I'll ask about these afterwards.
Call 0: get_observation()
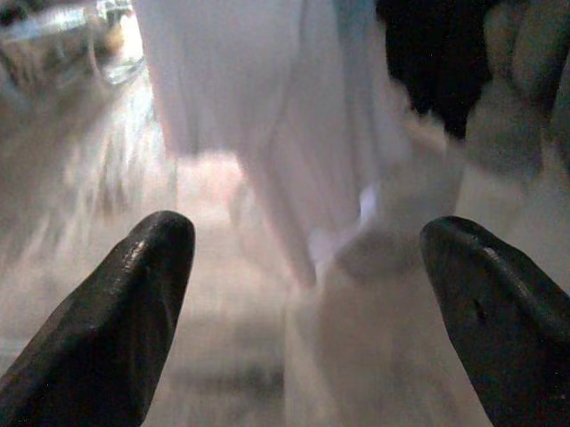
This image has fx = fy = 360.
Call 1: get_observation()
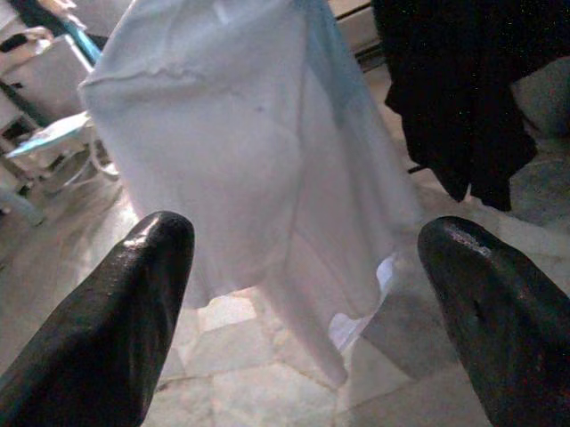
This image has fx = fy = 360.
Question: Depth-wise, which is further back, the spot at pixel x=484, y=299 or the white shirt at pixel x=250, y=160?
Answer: white shirt at pixel x=250, y=160

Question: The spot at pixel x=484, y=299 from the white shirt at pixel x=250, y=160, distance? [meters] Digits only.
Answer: 0.354

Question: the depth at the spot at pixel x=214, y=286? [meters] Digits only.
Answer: 0.391

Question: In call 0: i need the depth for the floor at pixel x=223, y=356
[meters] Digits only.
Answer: 0.822

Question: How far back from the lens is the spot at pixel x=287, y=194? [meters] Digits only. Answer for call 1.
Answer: 0.444

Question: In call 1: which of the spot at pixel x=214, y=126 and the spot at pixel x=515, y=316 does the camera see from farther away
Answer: spot at pixel x=214, y=126

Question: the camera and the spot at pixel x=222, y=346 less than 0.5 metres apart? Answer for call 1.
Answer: No.

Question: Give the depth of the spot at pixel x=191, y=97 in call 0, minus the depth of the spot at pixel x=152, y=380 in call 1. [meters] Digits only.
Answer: 0.346

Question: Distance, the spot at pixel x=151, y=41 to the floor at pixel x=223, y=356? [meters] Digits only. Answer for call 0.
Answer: 0.675

